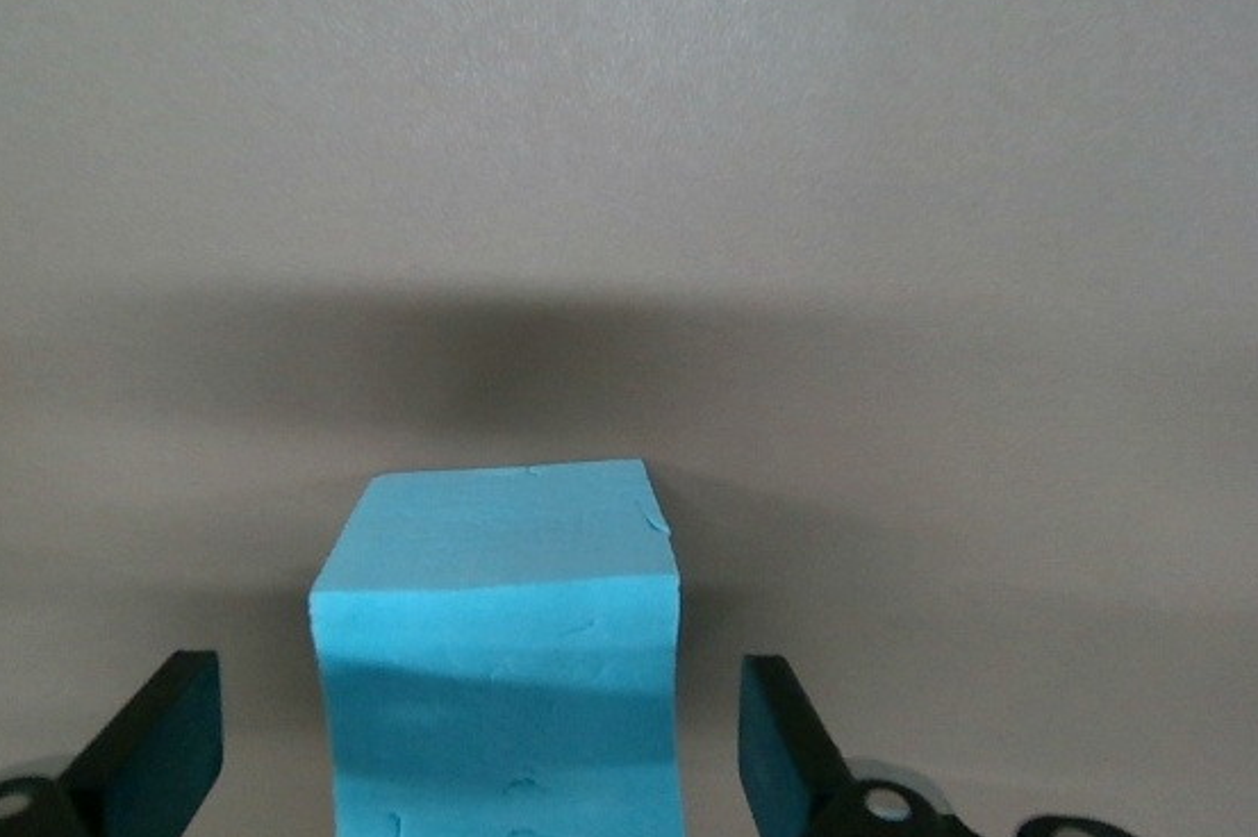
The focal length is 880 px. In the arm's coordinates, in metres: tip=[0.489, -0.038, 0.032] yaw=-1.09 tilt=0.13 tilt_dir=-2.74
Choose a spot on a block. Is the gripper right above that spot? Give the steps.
Block: pixel (499, 685)
Where the gripper would land: (484, 675)
Gap right in the image ≈ 0.004 m
Gap up in the image ≈ 0.009 m
Image right, in the arm's axes = (cos(yaw), sin(yaw)) = (cos(-1.09), sin(-1.09)) = (0.462, -0.887)
Image up, in the arm's axes = (-sin(yaw), cos(yaw)) = (0.887, 0.462)
Move = gap right × image right + gap up × image up = 0.004 × (0.462, -0.887) + 0.009 × (0.887, 0.462) = (0.010, 0.001) m
Target = tip + move = (0.489, -0.038) + (0.010, 0.001) = (0.499, -0.037) m
Length of the move = √(0.010² + 0.001²) = 0.010 m
Lined up (within 0.02 m)? 0.010 < 0.02, so yes
